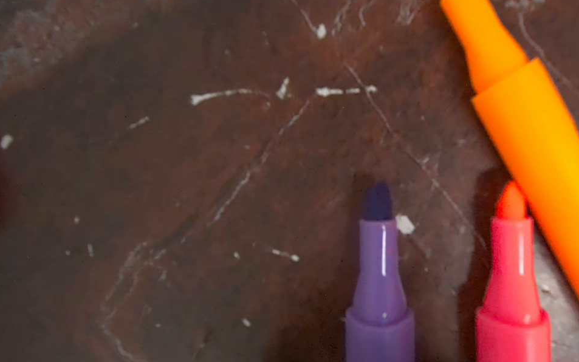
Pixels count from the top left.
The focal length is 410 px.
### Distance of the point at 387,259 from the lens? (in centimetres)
approx. 8.3 cm

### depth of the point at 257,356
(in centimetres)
approx. 10.2 cm

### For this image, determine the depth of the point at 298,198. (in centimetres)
approx. 9.6 cm

